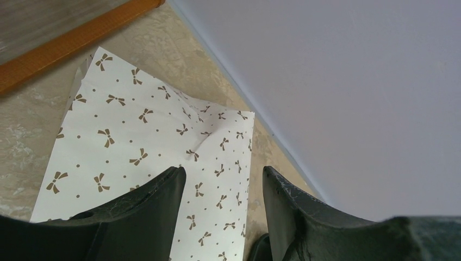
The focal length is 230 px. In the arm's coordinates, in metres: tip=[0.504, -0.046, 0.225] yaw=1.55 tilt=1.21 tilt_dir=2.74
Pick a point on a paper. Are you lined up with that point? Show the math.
Paper: pixel (138, 129)
Going straight down, the gripper lands at: (143, 174)
Gap right in the picture ≈ -0.009 m
Gap up in the picture ≈ 0.045 m
Picture right, in the arm's axes = (cos(yaw), sin(yaw)) = (cos(1.55), sin(1.55)) = (0.021, 1.000)
Picture up, in the arm's axes = (-sin(yaw), cos(yaw)) = (-1.000, 0.021)
Move = gap right × picture right + gap up × picture up = -0.009 × (0.021, 1.000) + 0.045 × (-1.000, 0.021) = (-0.045, -0.008) m
Target = tip + move = (0.504, -0.046) + (-0.045, -0.008) = (0.459, -0.054) m
Length of the move = √((-0.045)² + (-0.008)²) = 0.046 m
Lined up (within 0.02 m)? 0.046 ≥ 0.02, so no
